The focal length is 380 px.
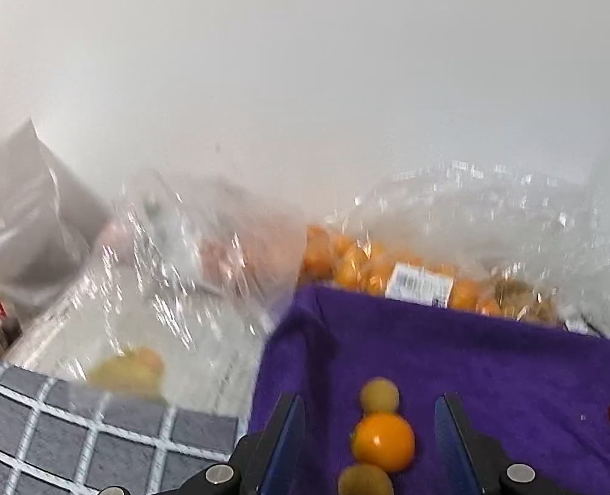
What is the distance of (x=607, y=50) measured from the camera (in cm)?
30.3

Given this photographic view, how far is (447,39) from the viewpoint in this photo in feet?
1.14

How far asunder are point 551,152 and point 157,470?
482mm

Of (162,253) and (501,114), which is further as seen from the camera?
(501,114)

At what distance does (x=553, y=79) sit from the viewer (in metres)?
0.34

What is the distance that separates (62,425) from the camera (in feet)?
0.54

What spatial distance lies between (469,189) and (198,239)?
25.1 centimetres

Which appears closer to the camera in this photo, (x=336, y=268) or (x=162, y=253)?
(x=162, y=253)

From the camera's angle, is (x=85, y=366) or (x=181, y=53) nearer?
(x=85, y=366)

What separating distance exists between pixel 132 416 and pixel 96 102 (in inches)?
16.66

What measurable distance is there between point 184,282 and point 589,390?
356 mm

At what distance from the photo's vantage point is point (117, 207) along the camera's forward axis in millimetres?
297

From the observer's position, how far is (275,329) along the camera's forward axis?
0.695ft

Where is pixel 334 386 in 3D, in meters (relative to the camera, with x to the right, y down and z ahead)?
(0.018, 0.090, 0.231)

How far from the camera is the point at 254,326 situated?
26.7 cm

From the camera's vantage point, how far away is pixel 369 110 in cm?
39.1

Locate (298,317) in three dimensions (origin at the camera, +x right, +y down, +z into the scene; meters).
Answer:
(-0.004, 0.042, 0.226)

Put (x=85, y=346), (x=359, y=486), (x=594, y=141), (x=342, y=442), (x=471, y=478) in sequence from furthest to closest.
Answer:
(x=594, y=141) → (x=85, y=346) → (x=342, y=442) → (x=359, y=486) → (x=471, y=478)

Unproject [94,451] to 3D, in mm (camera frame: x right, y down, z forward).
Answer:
(-120, 101, 158)

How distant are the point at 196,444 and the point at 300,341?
0.09m

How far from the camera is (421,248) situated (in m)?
0.36

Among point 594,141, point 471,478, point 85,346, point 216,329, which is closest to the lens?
point 471,478

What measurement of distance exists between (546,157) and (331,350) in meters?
0.34
